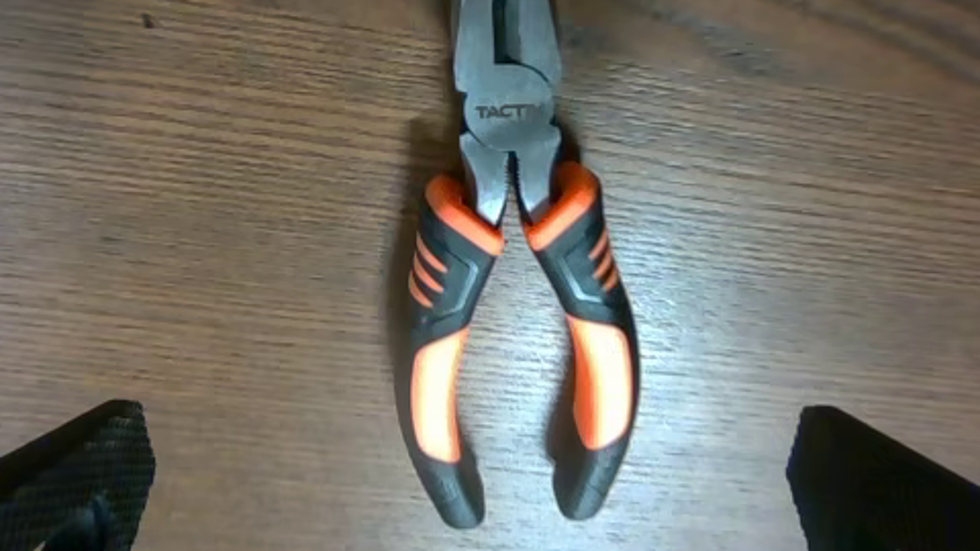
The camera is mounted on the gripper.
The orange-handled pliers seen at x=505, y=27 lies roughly 3 in from the fingertips.
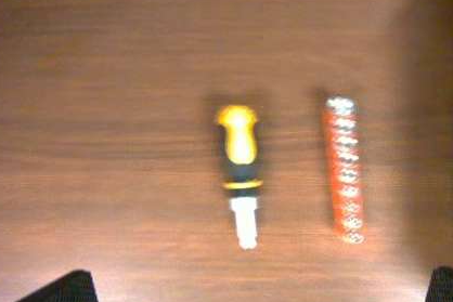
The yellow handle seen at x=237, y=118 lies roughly 8 in from the fingertips.
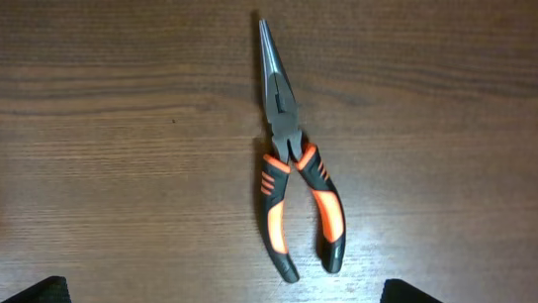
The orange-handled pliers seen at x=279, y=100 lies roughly 5 in from the fingertips.
